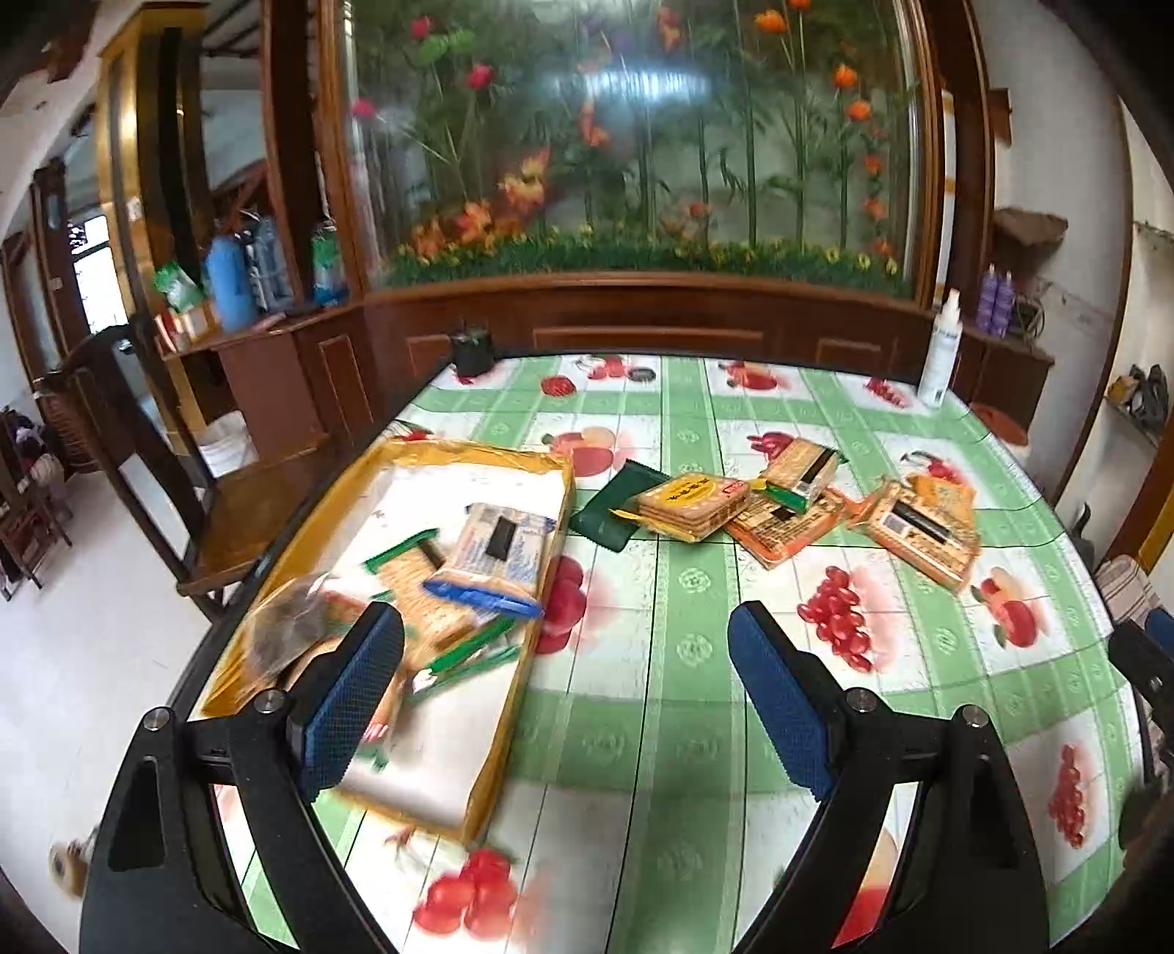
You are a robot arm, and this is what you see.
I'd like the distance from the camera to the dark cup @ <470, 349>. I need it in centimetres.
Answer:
The depth is 58.4 centimetres.
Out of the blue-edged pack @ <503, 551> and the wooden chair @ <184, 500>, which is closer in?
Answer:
The blue-edged pack, by the look of it.
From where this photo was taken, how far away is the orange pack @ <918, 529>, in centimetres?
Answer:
Around 28.2 centimetres.
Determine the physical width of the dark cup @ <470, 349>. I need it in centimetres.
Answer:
Just about 6.2 centimetres.
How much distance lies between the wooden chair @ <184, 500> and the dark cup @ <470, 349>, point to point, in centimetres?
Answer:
~74.5 centimetres
